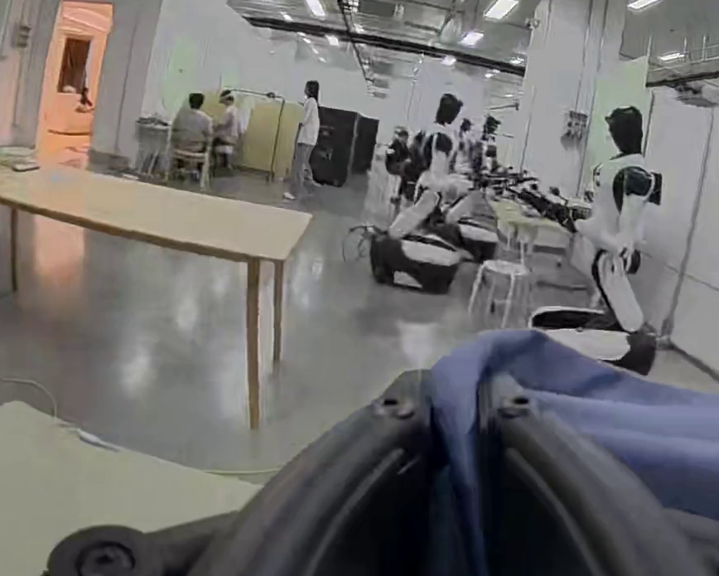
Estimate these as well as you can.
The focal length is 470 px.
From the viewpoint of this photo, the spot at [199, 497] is 34.9 in away.
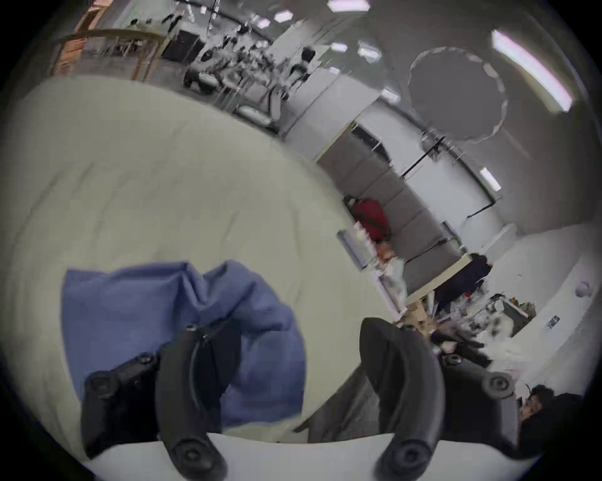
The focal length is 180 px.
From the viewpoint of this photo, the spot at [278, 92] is 72.6 in away.
